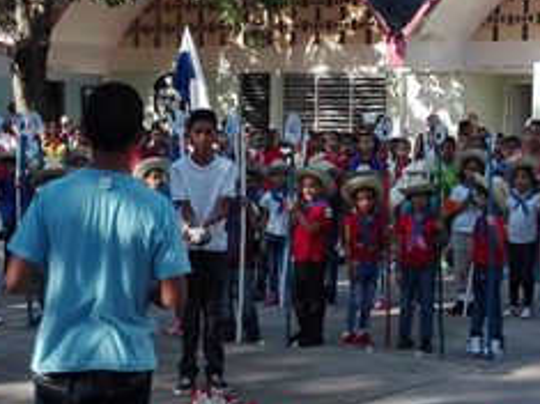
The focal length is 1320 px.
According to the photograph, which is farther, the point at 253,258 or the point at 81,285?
the point at 253,258

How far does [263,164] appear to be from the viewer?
14.7 m

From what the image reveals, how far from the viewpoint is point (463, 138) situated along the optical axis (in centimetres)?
1598

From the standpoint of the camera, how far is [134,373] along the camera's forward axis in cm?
462

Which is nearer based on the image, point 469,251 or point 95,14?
point 469,251

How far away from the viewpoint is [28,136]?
622 inches

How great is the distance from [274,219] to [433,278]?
103 inches

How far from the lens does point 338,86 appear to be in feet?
82.8

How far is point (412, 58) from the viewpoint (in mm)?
23052

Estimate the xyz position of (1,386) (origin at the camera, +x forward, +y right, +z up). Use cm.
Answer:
(927, -182, -127)

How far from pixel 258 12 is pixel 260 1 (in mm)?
2027

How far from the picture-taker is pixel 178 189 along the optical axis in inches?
353

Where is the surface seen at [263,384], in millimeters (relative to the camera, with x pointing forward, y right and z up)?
(9266, -44, -1278)

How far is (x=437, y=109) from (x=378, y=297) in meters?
10.4

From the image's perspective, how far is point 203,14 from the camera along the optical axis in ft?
87.3

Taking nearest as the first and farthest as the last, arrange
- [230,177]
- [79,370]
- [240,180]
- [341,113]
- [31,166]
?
[79,370], [230,177], [240,180], [31,166], [341,113]

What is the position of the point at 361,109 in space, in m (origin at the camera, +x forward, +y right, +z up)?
(24.92, 1.74, 1.76)

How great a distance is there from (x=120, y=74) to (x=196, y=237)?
2016cm

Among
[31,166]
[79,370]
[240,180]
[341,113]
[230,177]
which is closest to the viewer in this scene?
[79,370]

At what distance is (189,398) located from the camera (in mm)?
8741

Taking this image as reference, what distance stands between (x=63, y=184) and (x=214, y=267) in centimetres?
423

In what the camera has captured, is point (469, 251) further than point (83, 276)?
Yes

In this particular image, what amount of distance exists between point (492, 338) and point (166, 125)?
852 centimetres
